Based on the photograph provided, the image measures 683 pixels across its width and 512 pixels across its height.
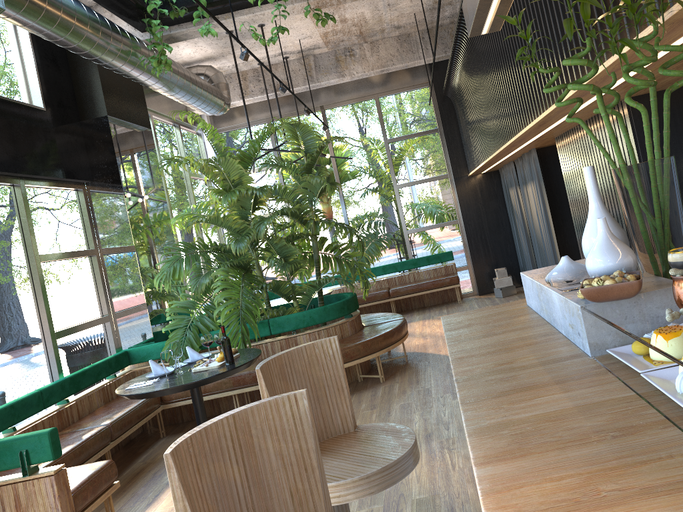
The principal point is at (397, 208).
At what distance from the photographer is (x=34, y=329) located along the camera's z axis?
5049mm

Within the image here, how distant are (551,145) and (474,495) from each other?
14.8 feet

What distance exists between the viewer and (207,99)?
7567 mm

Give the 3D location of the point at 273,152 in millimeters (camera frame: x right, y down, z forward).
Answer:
(-2178, -987, 10376)

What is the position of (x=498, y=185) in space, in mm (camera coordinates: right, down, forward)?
(1708, -391, 10060)

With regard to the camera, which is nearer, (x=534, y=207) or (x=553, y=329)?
(x=553, y=329)

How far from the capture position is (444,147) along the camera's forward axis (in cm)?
1027

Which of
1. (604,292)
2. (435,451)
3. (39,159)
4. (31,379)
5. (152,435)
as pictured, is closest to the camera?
(604,292)

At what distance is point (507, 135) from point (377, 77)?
5.01 meters

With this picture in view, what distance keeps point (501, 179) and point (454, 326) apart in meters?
7.41

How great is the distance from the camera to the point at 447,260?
10121mm

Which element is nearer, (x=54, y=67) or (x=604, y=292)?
(x=604, y=292)

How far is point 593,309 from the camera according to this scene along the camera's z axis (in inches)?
64.0

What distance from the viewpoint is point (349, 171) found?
10382 mm

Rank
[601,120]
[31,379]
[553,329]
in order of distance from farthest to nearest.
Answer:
[31,379] → [601,120] → [553,329]

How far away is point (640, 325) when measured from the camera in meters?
1.36

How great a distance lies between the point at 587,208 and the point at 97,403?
4783 mm

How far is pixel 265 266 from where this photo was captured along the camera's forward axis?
10420mm

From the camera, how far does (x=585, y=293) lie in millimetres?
1654

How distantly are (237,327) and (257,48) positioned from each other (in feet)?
15.1

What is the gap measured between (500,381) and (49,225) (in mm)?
5285

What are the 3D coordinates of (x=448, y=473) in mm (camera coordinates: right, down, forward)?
(306, 1592, 3556)

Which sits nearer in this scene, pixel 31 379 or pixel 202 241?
pixel 31 379
